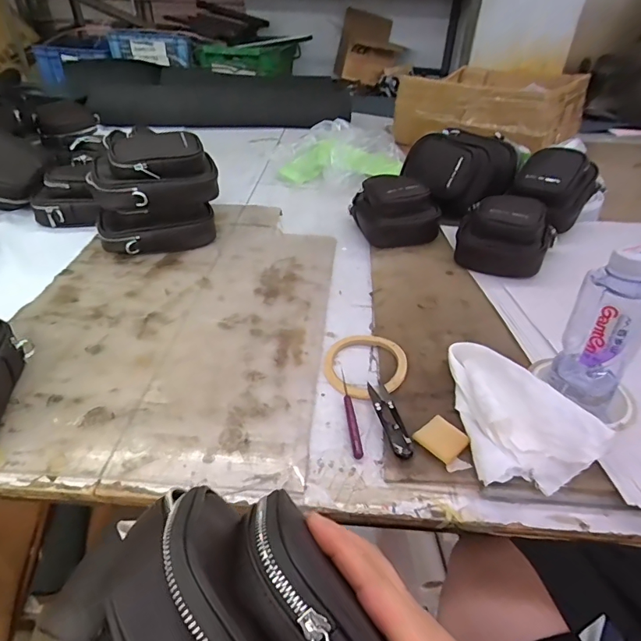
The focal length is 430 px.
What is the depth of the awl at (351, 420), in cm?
44.8
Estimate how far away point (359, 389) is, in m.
0.49
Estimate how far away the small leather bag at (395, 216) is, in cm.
75.9
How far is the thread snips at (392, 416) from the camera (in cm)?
43.0
